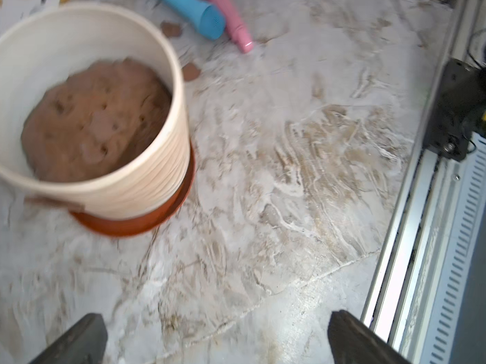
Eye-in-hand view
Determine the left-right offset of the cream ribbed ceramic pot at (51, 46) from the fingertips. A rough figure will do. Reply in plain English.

Just about 19 centimeters to the left.

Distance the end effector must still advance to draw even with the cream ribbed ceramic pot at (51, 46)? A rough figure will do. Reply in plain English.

About 25 centimeters along the axis.

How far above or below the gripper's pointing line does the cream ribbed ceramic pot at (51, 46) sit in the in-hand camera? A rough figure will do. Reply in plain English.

Jog 11 centimeters up.

